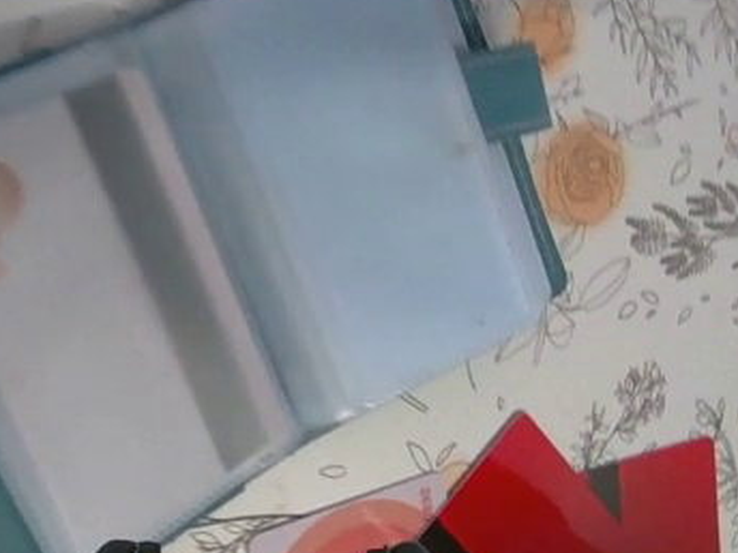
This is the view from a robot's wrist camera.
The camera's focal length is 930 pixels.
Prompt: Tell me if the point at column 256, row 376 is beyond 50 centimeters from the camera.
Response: no

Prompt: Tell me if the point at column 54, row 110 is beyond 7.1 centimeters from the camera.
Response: yes

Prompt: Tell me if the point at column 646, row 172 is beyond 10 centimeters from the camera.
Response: yes

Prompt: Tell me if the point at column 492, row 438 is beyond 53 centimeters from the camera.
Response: no

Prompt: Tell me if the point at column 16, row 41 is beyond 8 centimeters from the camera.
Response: yes

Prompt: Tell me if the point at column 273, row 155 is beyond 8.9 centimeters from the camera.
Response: yes

